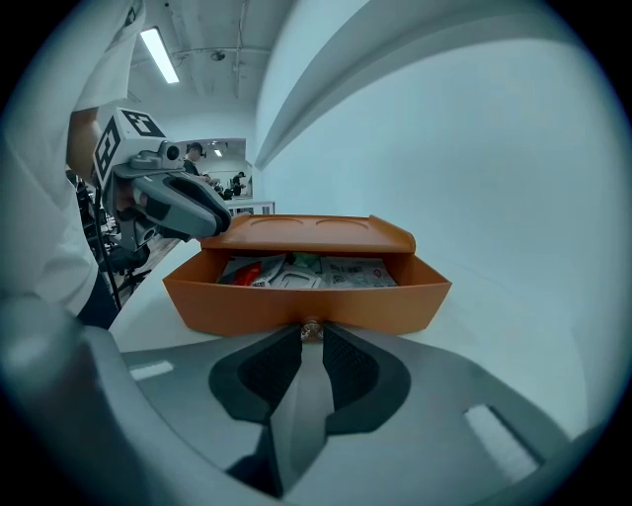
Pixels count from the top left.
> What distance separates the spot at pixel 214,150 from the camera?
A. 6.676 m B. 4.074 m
B.
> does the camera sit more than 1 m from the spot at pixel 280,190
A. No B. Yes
B.
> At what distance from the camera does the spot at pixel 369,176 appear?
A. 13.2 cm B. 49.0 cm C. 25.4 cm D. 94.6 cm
B.
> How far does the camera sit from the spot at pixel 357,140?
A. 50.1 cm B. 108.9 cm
A.
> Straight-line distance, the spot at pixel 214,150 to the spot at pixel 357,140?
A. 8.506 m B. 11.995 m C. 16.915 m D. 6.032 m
D.
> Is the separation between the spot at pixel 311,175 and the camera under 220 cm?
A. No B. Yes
B.
